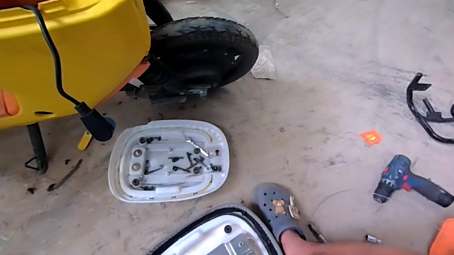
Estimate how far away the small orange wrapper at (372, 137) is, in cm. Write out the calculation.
Opposite edges: (359, 134), (382, 139)
True size ≈ 8.6 cm
Size in the image = √((382 − 359)² + (139 − 134)²) = 24 px
Focal length ≈ 230 px
Distance = focal length × true size ÷ size in the image = 230 × 8.6 ÷ 24 = 82.4 cm
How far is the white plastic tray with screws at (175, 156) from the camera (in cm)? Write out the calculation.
Opposite edges: (109, 161), (230, 161)
True size ≈ 39.1 cm
Size in the image = 230 − 109 = 121 px
Distance = focal length × true size ÷ size in the image = 230 × 39.1 ÷ 121 = 74.3 cm
